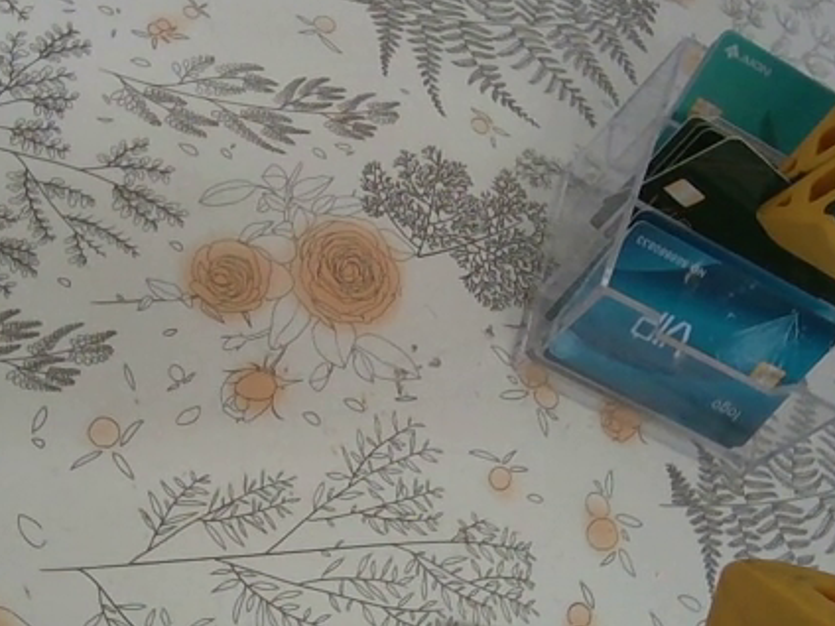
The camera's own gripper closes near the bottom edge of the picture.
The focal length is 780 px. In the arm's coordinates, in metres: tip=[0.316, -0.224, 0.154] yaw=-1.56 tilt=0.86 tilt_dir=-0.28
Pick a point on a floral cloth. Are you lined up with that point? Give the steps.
Floral cloth: at (125, 168)
Spot straight below the gripper: (173, 612)
Gap right in the picture ≈ -0.025 m
Gap up in the picture ≈ 0.140 m
Picture right, in the arm's axes = (cos(yaw), sin(yaw)) = (cos(-1.56), sin(-1.56)) = (0.011, -1.000)
Picture up, in the arm's axes = (-sin(yaw), cos(yaw)) = (1.000, 0.011)
Move = gap right · picture right + gap up · picture up = -0.025 · (0.011, -1.000) + 0.140 · (1.000, 0.011) = (0.140, 0.027) m
New position = tip + move = (0.316, -0.224) + (0.140, 0.027) = (0.456, -0.197) m
Length of the move = √(0.140² + 0.027²) = 0.143 m
Lined up (within 0.02 m)? 0.143 ≥ 0.02, so no
